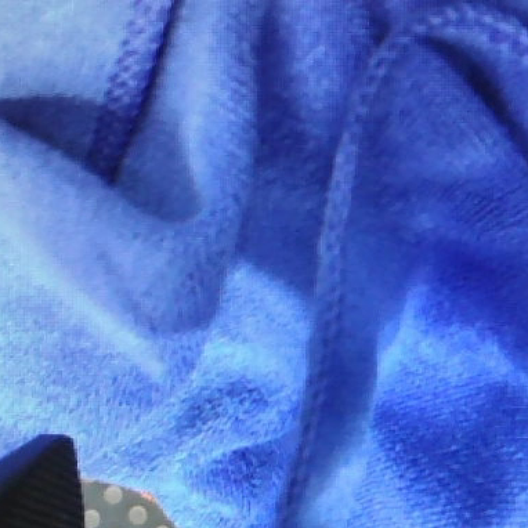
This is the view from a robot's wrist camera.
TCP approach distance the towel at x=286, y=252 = 29mm
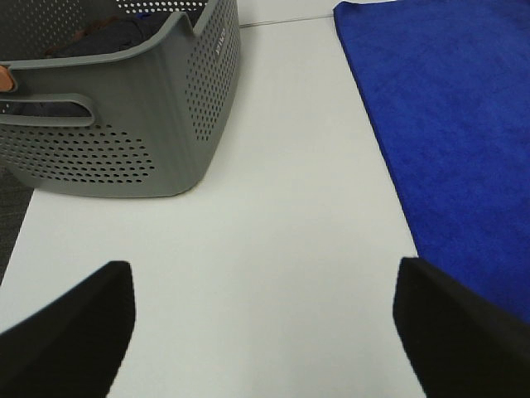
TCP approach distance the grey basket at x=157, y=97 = 267mm
